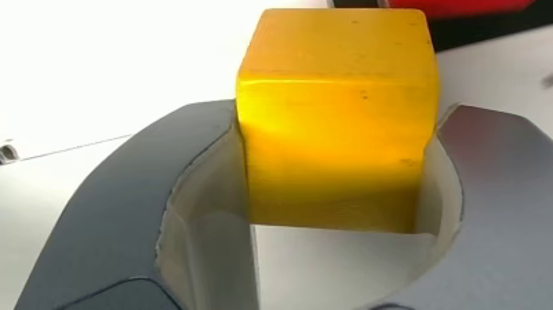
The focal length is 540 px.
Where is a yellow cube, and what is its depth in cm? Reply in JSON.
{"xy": [338, 113], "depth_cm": 10.5}
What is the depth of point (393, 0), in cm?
16.3
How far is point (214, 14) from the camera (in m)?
0.211
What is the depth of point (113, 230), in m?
0.085
